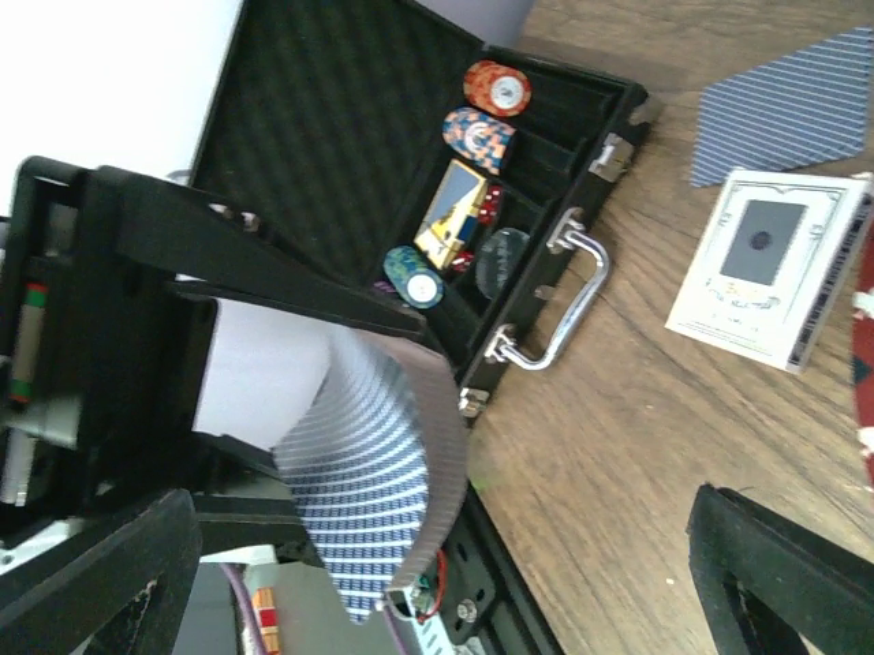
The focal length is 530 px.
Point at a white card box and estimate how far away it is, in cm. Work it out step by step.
Location: (784, 235)
Edge pixels: (735, 352), (808, 177)
Apparent size = sqrt((808 - 735)^2 + (352 - 177)^2) = 190 px
Actual size ≈ 8.8 cm
Depth = focal length * actual size / apparent size = 530 * 8.8 / 190 = 24.5 cm
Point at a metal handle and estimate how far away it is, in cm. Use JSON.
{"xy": [568, 235], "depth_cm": 36.2}
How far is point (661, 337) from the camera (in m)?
0.317
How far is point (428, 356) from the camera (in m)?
0.125
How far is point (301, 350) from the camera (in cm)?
69.9
